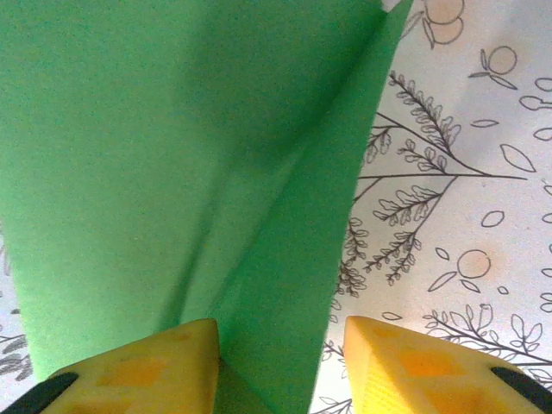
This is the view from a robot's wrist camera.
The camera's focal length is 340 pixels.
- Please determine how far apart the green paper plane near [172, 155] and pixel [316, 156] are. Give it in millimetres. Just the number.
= 43
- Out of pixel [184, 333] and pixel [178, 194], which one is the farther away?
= pixel [178, 194]
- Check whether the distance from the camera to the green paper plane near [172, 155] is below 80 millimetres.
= No
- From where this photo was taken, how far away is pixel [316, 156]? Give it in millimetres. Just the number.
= 95
